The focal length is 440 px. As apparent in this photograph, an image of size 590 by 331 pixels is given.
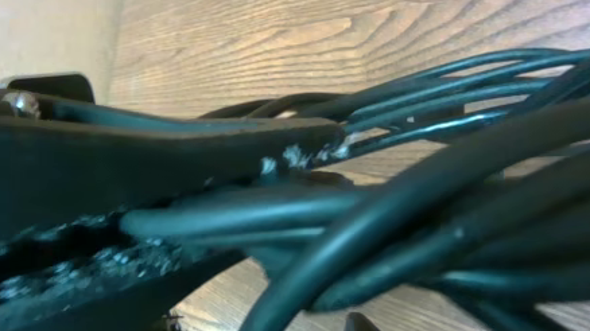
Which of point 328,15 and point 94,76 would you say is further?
point 94,76

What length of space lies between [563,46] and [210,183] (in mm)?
249

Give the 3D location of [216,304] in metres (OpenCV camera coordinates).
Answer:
(-0.079, 0.140, 0.430)

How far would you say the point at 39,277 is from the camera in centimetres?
5.8

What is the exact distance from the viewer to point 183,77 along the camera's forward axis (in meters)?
0.524

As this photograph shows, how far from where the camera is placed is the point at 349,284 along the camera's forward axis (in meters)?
0.068

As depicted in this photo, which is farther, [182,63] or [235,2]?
[182,63]

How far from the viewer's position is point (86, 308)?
5.8 centimetres

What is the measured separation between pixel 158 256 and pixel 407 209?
0.037 m

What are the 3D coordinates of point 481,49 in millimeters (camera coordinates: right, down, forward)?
(114, -72, 278)

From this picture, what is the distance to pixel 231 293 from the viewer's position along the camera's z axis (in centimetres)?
41.7

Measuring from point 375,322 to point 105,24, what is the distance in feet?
2.010

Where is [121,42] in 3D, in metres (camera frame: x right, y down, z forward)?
(-0.273, -0.194, 0.671)

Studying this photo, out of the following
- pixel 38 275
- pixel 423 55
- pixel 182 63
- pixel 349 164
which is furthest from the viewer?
pixel 182 63

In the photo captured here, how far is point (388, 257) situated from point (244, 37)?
0.414 m

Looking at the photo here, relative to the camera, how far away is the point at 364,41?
0.341 metres

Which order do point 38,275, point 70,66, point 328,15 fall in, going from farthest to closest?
point 70,66 → point 328,15 → point 38,275

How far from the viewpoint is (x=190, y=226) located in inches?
2.51

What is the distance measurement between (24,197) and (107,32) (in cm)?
71.5

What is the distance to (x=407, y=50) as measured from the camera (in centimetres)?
31.5

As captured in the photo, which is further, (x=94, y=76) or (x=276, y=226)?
(x=94, y=76)

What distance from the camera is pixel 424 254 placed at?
66 mm
